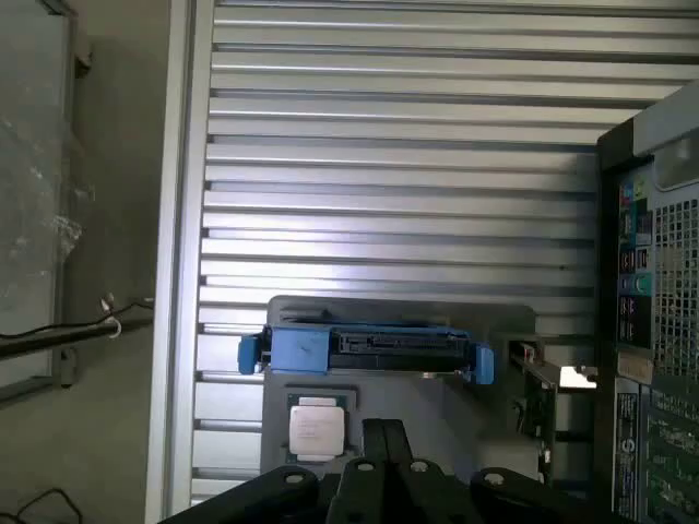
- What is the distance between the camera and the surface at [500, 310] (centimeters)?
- Approximately 34.5 cm.
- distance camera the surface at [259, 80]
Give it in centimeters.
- About 36.4 cm from the camera.
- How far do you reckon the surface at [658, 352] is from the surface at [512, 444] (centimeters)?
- I get 12.2 cm.
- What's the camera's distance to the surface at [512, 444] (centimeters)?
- It's roughly 33.0 cm from the lens.
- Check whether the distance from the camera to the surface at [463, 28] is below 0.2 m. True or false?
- False
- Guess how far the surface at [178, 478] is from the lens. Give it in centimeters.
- I'd estimate 34.8 cm.
